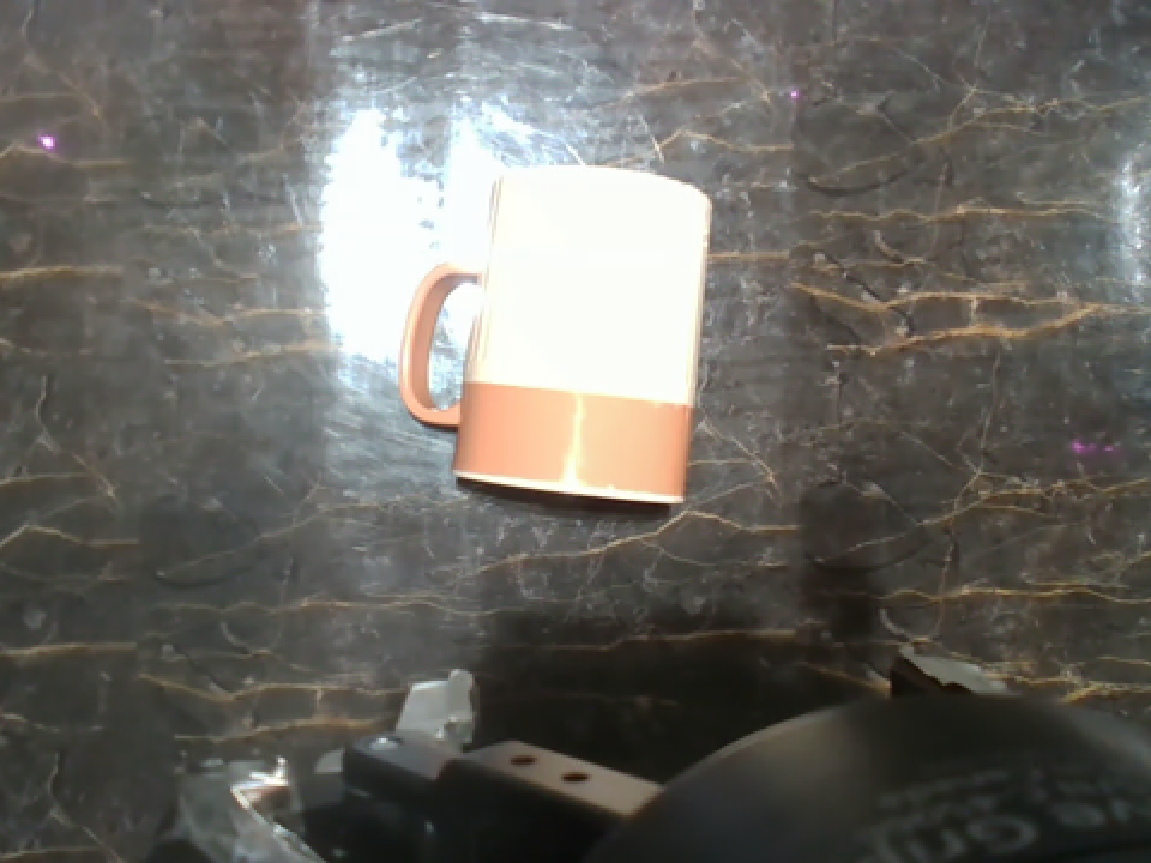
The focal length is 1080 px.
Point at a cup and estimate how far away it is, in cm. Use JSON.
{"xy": [574, 336], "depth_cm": 34.9}
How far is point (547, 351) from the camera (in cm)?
35.0
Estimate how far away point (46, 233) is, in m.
0.423
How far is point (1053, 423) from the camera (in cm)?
42.3
